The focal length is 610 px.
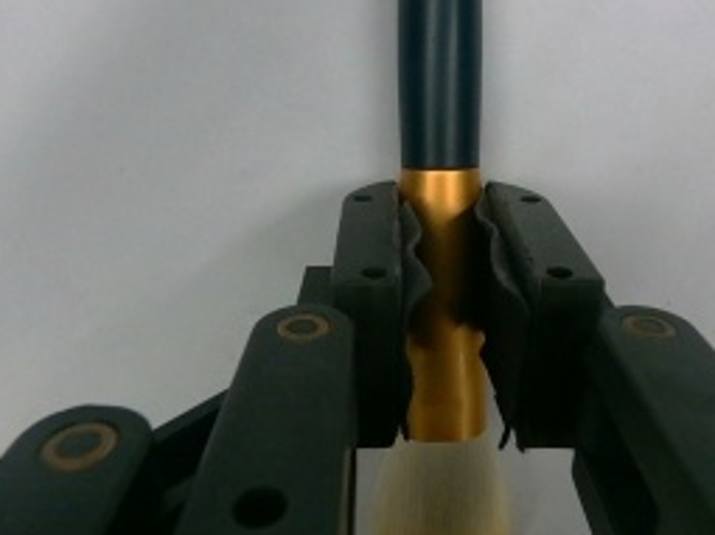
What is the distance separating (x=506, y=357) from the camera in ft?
0.274

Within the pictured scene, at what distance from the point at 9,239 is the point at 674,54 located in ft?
0.388

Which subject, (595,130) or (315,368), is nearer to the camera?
(315,368)

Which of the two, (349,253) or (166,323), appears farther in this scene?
(166,323)

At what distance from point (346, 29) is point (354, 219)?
0.034 meters

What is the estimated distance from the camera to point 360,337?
0.079m

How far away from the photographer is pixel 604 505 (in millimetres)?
71

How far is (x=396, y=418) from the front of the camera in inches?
3.25

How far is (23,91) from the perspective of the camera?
105mm

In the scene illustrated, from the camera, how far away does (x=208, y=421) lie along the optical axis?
0.244 ft

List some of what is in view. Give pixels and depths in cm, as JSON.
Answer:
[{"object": "unlabelled brush", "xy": [444, 51], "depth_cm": 8.4}]

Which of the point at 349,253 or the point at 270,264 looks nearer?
the point at 349,253

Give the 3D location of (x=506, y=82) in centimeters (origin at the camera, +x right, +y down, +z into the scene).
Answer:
(2.5, -3.1, 10.0)

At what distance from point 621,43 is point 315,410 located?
7.8 centimetres

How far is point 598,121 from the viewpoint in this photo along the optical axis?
0.100 metres

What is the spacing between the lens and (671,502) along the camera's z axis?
0.179 feet

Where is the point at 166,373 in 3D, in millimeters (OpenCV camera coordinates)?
(-35, 20, 115)
